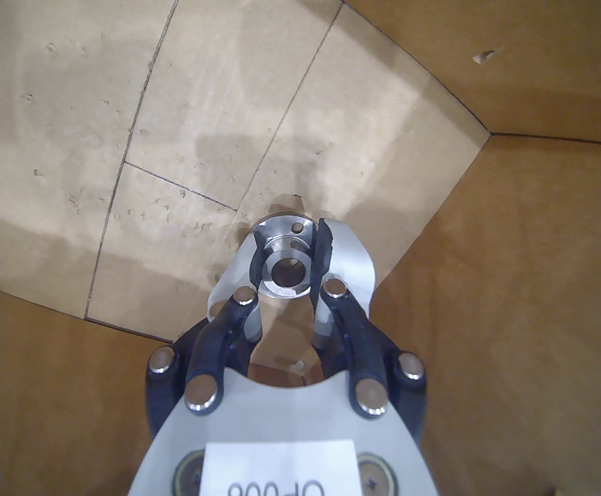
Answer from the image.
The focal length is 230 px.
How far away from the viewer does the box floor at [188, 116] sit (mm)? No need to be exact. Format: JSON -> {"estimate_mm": 105}
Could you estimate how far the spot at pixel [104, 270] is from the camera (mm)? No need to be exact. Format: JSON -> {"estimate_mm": 133}
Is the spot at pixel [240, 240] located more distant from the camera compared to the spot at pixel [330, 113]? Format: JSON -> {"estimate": true}
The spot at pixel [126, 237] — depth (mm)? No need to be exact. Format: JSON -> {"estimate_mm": 126}
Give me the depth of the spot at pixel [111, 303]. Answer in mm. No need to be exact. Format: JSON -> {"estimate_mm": 143}
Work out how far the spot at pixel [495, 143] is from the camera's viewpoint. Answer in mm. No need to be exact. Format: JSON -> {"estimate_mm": 119}
